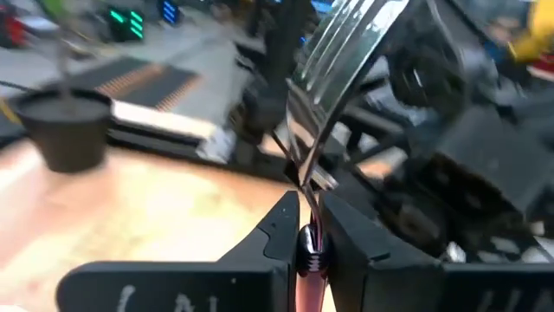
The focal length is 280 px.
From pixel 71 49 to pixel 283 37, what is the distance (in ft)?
13.572

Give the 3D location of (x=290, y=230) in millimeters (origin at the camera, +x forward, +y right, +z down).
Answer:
(73, 3, 19)

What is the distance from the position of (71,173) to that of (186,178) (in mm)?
168

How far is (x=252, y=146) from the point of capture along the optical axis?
50.9 cm

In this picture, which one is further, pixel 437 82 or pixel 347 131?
pixel 347 131

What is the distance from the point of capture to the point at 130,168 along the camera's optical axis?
465mm

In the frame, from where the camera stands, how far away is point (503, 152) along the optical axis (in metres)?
0.147

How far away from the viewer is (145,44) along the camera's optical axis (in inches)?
171.77

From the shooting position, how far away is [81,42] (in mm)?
3680

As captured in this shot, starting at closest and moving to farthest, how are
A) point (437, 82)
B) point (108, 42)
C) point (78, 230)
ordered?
point (437, 82) < point (78, 230) < point (108, 42)

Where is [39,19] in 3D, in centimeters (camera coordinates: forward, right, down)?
(355.7, -307.5, -178.3)

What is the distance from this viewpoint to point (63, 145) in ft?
1.267

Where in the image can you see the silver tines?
[351,39]

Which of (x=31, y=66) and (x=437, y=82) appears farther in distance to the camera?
(x=31, y=66)

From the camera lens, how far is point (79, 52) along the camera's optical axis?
11.113 feet

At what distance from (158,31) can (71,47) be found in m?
1.965

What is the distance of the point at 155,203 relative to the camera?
41.0 cm

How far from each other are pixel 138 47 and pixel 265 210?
15.006ft
